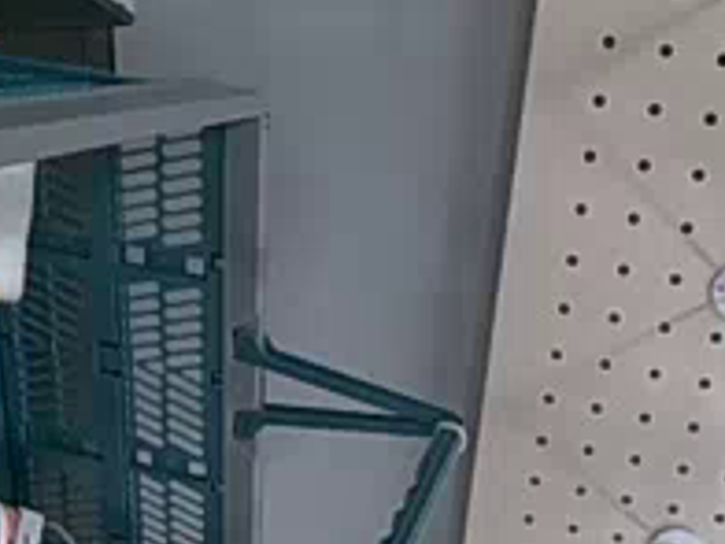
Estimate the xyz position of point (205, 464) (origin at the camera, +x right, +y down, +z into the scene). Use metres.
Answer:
(-0.084, 0.107, 0.460)

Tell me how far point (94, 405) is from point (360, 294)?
16.5 cm

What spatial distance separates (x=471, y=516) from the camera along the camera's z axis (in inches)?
19.96

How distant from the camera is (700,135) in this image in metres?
0.393

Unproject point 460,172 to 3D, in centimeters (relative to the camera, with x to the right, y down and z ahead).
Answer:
(5.9, -5.9, 47.8)

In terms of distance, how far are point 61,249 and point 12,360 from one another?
0.087m

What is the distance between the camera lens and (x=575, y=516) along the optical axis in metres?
0.481

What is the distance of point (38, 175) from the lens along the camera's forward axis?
0.442 metres

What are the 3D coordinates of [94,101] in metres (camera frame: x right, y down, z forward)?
(-0.088, -0.057, 0.301)

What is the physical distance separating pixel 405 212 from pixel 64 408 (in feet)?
0.725

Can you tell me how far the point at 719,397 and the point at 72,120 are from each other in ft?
1.144

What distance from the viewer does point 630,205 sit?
416 mm

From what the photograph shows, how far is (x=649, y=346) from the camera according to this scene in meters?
0.434

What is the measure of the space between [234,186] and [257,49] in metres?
0.132

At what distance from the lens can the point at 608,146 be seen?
0.412 metres

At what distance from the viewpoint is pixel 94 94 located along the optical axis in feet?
1.052

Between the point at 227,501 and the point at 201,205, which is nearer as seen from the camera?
the point at 201,205

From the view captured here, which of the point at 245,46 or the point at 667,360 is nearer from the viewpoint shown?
the point at 667,360

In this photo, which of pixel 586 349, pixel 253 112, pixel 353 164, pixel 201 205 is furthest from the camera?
pixel 353 164

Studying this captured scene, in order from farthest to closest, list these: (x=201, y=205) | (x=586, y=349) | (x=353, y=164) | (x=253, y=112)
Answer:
(x=353, y=164)
(x=586, y=349)
(x=201, y=205)
(x=253, y=112)

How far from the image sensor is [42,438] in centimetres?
49.6

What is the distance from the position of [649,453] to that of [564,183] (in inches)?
6.70

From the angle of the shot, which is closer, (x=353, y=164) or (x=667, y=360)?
(x=667, y=360)
